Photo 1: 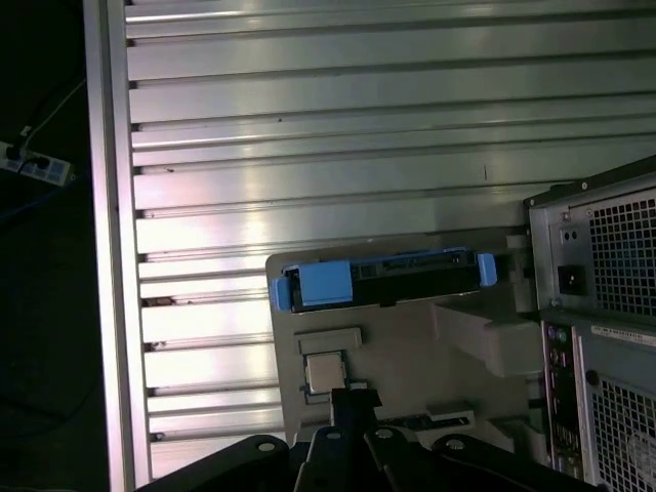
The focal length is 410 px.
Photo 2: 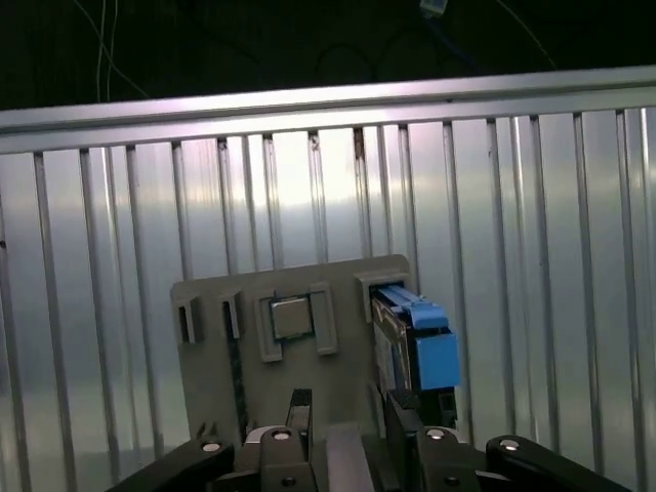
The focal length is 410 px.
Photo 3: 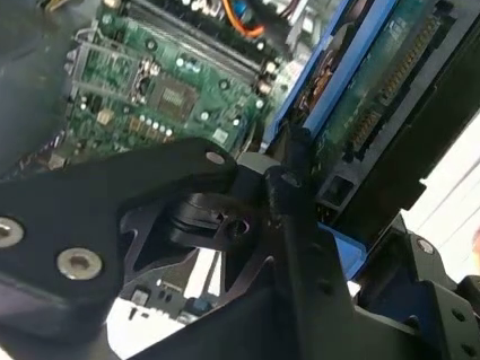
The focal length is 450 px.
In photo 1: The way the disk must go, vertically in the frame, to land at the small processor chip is down.
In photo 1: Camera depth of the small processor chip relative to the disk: farther.
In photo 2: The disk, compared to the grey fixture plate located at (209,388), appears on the right side in the image.
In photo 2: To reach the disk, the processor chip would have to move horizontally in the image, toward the right.
